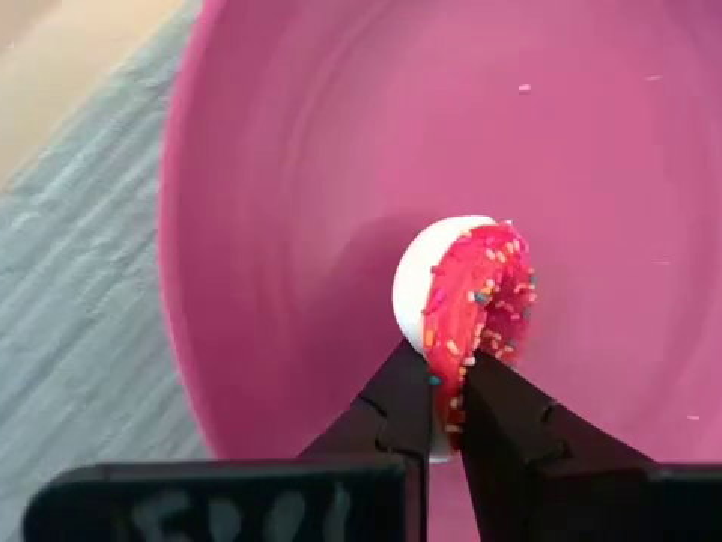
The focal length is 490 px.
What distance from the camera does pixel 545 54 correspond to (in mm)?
137

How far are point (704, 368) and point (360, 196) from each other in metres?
0.137

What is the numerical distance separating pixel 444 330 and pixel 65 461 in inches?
3.49

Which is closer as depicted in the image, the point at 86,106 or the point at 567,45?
the point at 86,106

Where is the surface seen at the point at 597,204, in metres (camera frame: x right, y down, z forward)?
(0.075, -0.021, 0.148)

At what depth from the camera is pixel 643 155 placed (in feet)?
0.498

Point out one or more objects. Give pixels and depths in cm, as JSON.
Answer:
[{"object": "small pink-red sprinkled donut", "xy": [467, 301], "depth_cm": 9.5}]

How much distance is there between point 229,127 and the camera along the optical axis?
10.7 centimetres

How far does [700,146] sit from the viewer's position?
15.6 cm

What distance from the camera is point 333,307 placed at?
119 millimetres

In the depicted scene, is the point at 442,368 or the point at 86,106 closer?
the point at 442,368

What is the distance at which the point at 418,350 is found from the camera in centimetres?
9.6

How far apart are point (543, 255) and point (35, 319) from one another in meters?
0.130

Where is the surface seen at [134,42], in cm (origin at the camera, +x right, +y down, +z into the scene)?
(-5.0, -5.0, 11.2)

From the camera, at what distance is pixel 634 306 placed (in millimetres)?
156

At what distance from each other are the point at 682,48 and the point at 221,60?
0.140m

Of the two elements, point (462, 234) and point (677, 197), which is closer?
point (462, 234)

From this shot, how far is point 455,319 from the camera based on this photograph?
0.307 feet
